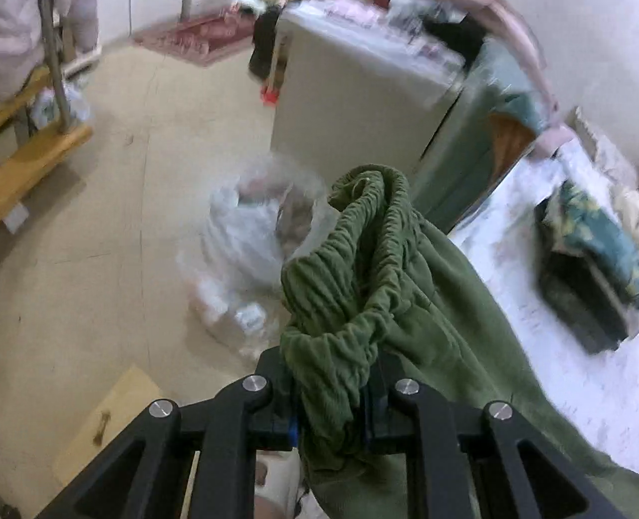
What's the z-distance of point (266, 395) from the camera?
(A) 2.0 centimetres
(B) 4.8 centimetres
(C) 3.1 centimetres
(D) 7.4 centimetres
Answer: (D) 7.4 centimetres
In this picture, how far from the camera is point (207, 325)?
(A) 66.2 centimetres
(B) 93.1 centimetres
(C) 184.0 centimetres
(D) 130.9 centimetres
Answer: (A) 66.2 centimetres
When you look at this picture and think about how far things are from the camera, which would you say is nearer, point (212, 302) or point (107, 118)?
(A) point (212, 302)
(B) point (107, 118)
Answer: (A) point (212, 302)
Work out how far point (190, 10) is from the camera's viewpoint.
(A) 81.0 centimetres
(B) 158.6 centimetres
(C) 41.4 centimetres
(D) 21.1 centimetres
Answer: (B) 158.6 centimetres
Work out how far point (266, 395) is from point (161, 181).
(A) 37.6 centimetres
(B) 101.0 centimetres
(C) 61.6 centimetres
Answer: (B) 101.0 centimetres
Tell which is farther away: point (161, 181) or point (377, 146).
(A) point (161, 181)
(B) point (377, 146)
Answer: (A) point (161, 181)
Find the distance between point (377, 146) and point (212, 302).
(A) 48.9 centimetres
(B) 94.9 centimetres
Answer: (A) 48.9 centimetres
